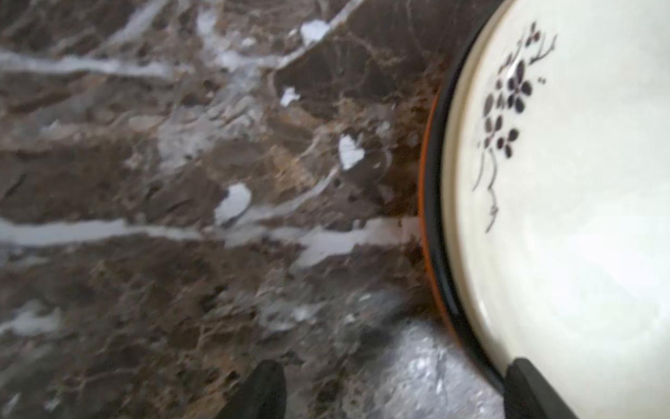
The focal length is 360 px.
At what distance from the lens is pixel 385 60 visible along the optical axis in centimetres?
12.4

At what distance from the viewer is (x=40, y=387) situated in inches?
4.26

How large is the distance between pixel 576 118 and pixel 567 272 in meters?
0.052

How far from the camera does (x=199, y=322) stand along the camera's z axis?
0.114m

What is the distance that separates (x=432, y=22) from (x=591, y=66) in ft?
0.194

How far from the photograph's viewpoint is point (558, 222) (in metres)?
0.118

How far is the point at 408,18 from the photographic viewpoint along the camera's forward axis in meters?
0.126

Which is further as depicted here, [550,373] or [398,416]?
[398,416]

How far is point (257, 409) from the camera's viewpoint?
0.085 m

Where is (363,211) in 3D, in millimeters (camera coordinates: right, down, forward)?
(11, 0, 123)

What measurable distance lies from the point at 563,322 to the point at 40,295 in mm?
152

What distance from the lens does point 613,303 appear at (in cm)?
12.1

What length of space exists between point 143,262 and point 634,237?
168mm

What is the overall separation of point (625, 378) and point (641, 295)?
0.031 m

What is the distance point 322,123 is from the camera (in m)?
0.120

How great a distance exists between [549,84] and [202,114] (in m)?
0.112

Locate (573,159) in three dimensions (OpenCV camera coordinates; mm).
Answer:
(86, -17, 118)

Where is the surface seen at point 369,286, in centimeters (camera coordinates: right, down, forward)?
(1.3, 2.4, 12.3)

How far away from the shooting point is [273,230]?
0.118 metres
